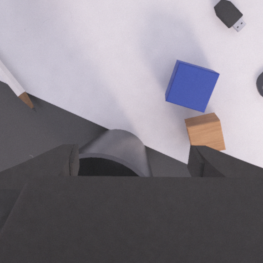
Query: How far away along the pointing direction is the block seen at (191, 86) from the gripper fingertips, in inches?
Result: 3.1 in.
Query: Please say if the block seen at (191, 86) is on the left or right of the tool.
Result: Right.
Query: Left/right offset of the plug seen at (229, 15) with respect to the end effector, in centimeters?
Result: 7.8 cm right.
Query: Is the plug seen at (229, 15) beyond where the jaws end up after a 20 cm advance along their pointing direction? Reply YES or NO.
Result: NO.
